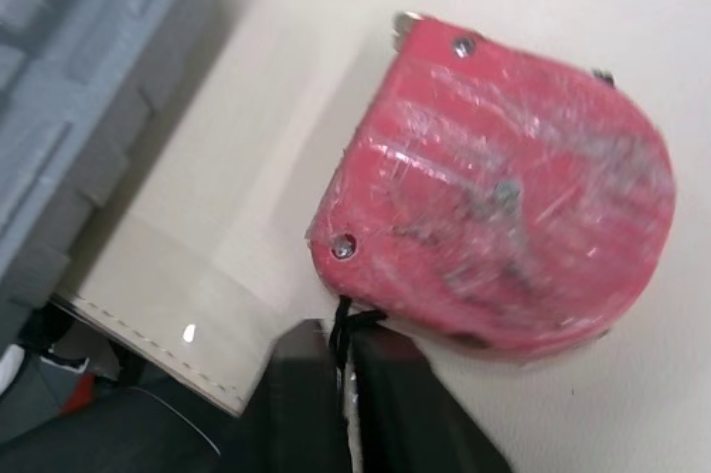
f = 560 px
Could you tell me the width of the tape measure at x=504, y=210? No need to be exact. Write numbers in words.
Two inches
